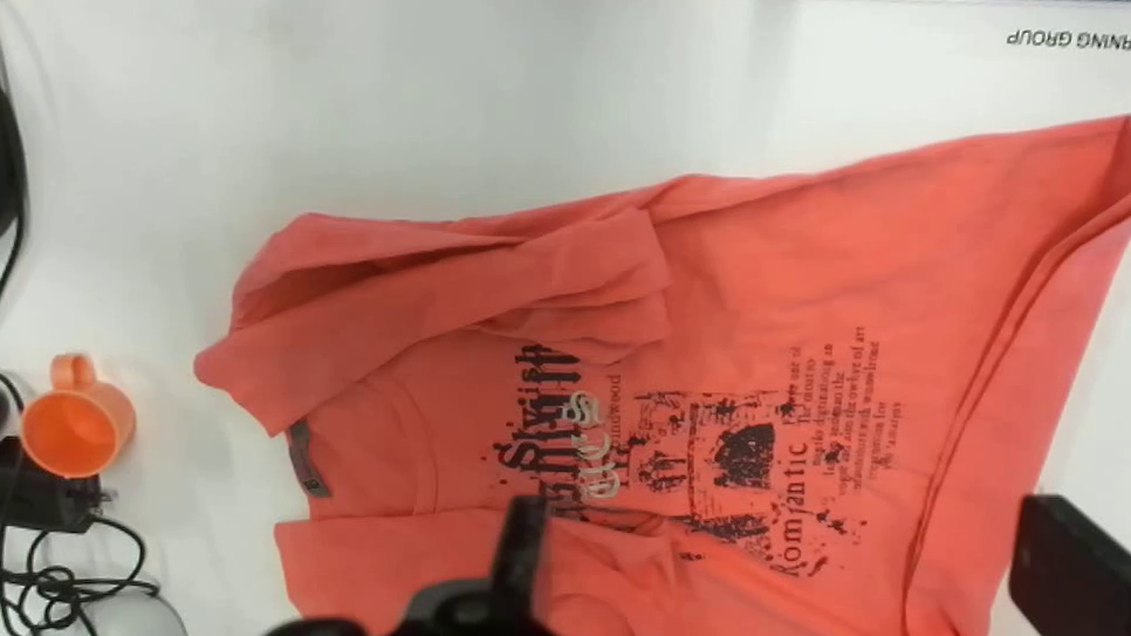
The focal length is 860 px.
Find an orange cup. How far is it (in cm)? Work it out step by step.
Position in the image: (80, 415)
Edges: (50, 471), (100, 382)
Apparent size = √((100 − 50)² + (471 − 382)²) = 102 px
Physical size ≈ 6.4 cm
Depth = focal length × physical size ÷ apparent size = 860 × 6.4 ÷ 102 = 54.0 cm
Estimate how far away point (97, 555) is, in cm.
63.5
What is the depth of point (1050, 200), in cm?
44.8
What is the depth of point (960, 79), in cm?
43.1
